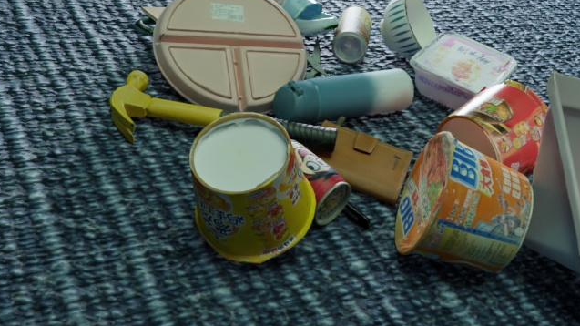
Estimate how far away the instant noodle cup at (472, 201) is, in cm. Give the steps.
Edges: (401, 192), (529, 220)
Actual span parallel to the image plane ≈ 15.3 cm
Span in the image = √((529 - 401)² + (220 - 192)²) = 131 px
Focal length ≈ 840 px
Distance = focal length · actual span / span in the image = 840 · 15.3 / 131 = 98.1 cm
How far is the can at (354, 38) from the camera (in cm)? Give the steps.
Edges: (357, 5), (346, 63)
Actual span parallel to the image plane ≈ 9.7 cm
Span in the image = √((357 - 346)² + (63 - 5)²) = 59 px
Distance = focal length · actual span / span in the image = 840 · 9.7 / 59 = 138.1 cm
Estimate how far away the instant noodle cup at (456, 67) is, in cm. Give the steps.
Edges: (419, 93), (494, 49)
Actual span parallel to the image plane ≈ 14.0 cm
Span in the image = √((494 - 419)² + (93 - 49)²) = 87 px
Distance = focal length · actual span / span in the image = 840 · 14.0 / 87 = 135.2 cm
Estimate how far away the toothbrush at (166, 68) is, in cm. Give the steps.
Edges: (161, 40), (170, 87)
Actual span parallel to the image plane ≈ 7.1 cm
Span in the image = √((170 - 161)² + (87 - 40)²) = 48 px
Distance = focal length · actual span / span in the image = 840 · 7.1 / 48 = 124.2 cm
